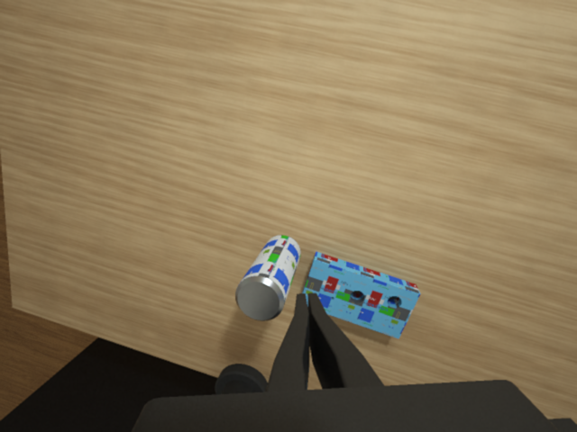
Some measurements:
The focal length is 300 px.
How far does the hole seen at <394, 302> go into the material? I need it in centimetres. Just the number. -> 2.2
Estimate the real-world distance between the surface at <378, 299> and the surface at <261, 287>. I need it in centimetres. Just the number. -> 18.1
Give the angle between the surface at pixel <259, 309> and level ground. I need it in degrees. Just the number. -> 0
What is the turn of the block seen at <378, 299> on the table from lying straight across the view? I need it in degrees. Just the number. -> 16
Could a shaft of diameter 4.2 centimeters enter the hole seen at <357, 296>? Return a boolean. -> false
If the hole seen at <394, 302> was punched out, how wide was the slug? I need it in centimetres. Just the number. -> 1.8
